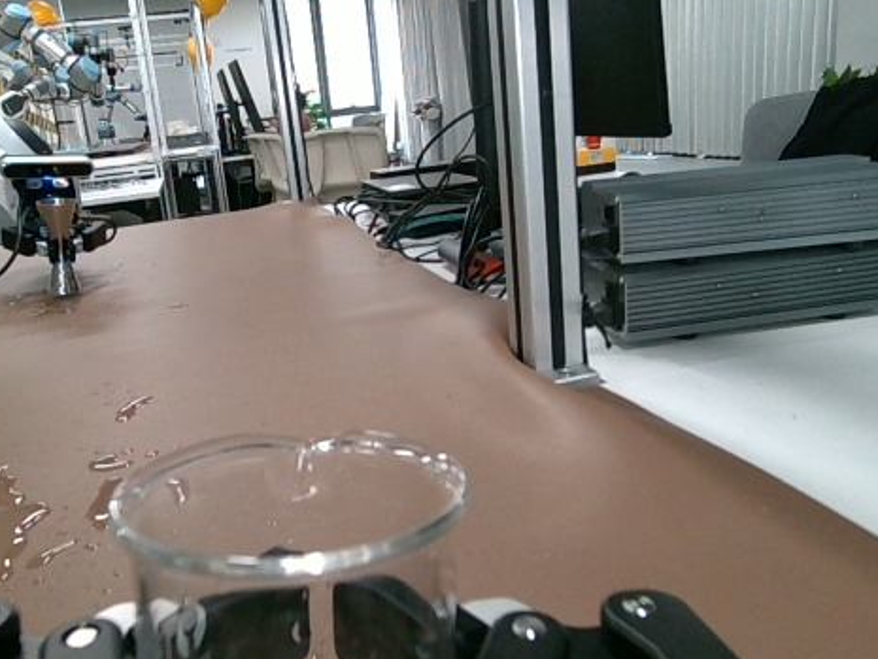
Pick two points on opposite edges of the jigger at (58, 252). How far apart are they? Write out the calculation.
Actual size: about 12.4 cm
Endpoints: (56, 198), (60, 295)
Apparent size = sqrt((60 - 56)^2 + (295 - 198)^2) = 97 px
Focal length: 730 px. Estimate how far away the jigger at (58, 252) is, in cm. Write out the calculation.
Distance from the camera = focal length * actual size / apparent size = 730 * 12.4 / 97 = 93.3 cm
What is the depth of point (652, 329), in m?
0.58
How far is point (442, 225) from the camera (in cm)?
113.9
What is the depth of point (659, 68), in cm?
79.3
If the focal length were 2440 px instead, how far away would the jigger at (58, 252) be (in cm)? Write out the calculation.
Distance from the camera = focal length * actual size / apparent size = 2440 * 12.4 / 97 = 311.9 cm
